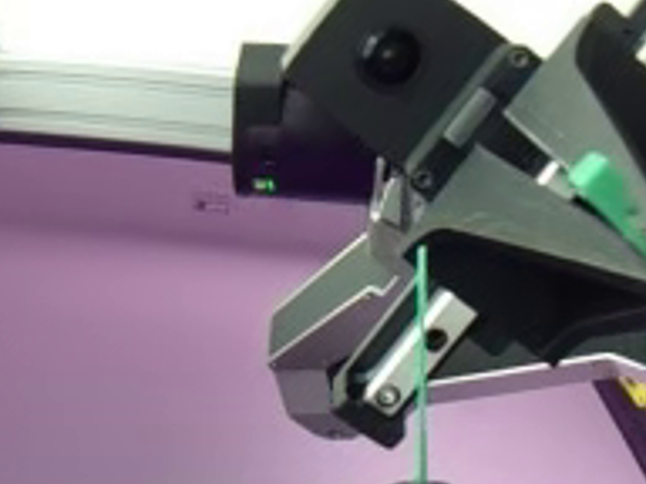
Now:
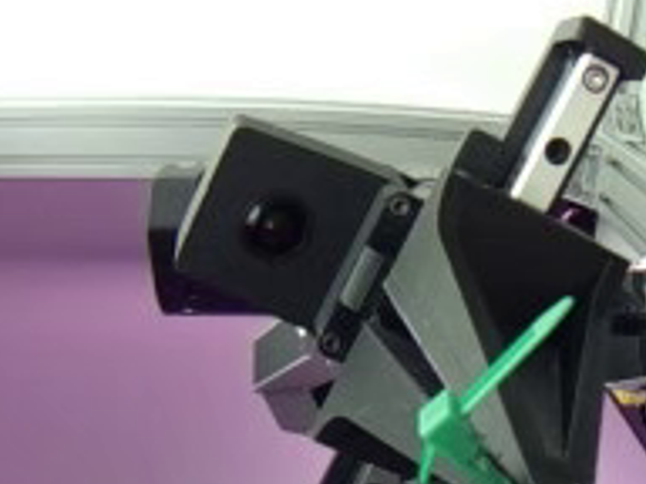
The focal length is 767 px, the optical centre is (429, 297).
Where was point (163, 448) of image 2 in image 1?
[163, 426]
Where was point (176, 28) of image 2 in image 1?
[226, 0]
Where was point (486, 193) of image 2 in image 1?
moved
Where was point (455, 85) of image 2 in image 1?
hidden
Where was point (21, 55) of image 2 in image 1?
[69, 13]
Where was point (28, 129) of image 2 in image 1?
[70, 86]
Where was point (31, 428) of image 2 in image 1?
[33, 395]
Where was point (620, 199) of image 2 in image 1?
out of view
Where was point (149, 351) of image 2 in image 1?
[156, 329]
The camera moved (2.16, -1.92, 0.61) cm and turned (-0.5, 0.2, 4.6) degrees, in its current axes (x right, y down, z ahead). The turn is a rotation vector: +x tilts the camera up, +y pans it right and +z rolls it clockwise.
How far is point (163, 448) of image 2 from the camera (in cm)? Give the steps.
Match in image 1: (163, 426)
Lens distortion: too large to triangulate
Depth ≈ 177.6 cm
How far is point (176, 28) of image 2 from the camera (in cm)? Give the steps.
Match in image 1: (226, 0)
Lens distortion: too large to triangulate
Depth ≈ 68.9 cm
